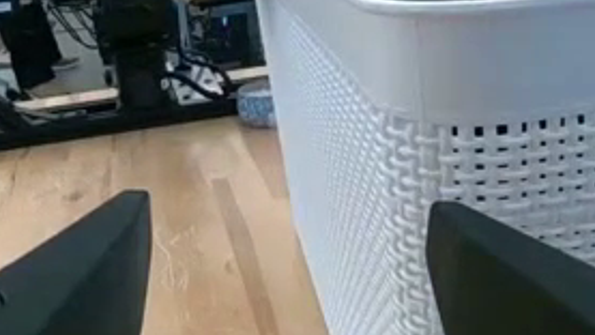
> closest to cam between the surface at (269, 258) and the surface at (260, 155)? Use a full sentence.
The nearer to the camera, of the surface at (269, 258) and the surface at (260, 155), is the surface at (269, 258).
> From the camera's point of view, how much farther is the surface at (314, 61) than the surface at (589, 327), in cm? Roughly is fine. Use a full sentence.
Measured from the camera, the surface at (314, 61) sits behind the surface at (589, 327) by 17 cm.
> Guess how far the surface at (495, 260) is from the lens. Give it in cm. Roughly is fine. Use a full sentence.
Along the camera's viewing axis, the surface at (495, 260) is 9 cm out.
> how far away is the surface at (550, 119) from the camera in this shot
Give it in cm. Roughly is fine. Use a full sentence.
Relative to the camera, the surface at (550, 119) sits at a depth of 15 cm.
